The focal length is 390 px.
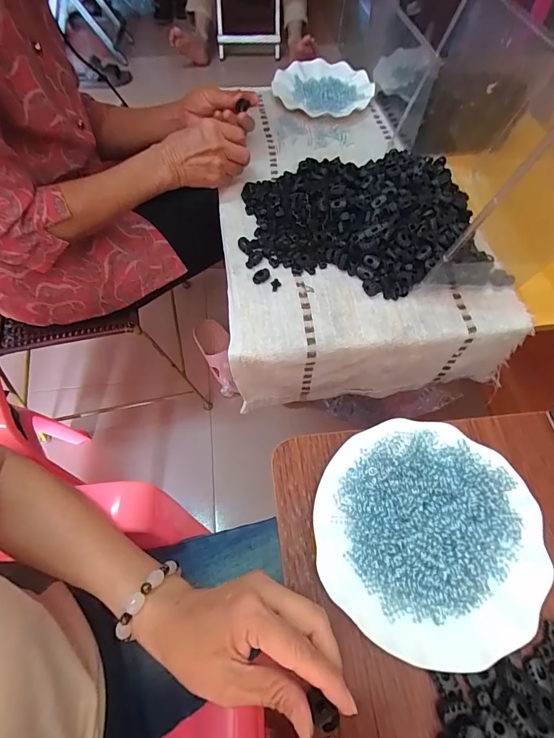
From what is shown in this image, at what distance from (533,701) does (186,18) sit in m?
1.92

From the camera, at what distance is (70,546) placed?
12.07 inches

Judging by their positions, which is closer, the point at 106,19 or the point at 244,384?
the point at 244,384

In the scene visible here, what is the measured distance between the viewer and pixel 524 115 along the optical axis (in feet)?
1.88

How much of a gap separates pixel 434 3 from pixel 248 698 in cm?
98.8

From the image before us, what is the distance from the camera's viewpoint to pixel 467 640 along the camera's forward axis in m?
0.28

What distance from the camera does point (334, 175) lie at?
57.0 centimetres

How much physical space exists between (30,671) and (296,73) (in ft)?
2.87

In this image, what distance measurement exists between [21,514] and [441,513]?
343mm

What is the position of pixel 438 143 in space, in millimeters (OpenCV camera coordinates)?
(251, -350, 605)

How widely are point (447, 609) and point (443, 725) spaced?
0.247ft

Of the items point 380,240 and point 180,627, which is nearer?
point 180,627

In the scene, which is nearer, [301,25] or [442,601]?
[442,601]

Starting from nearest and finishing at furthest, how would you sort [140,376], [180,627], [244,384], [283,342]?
[180,627]
[283,342]
[244,384]
[140,376]

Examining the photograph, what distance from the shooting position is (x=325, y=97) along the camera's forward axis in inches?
26.51

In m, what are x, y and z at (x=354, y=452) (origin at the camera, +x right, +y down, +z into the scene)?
(0.069, 0.074, 0.348)

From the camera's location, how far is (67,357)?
2.997ft

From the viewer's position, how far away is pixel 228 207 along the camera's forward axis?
571 mm

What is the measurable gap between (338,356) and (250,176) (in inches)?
12.37

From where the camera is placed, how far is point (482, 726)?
26.4 centimetres

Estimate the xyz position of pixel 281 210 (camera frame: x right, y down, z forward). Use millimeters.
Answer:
(6, -220, 540)

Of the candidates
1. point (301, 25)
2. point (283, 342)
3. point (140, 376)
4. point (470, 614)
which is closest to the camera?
point (470, 614)

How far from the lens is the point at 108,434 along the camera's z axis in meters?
0.90
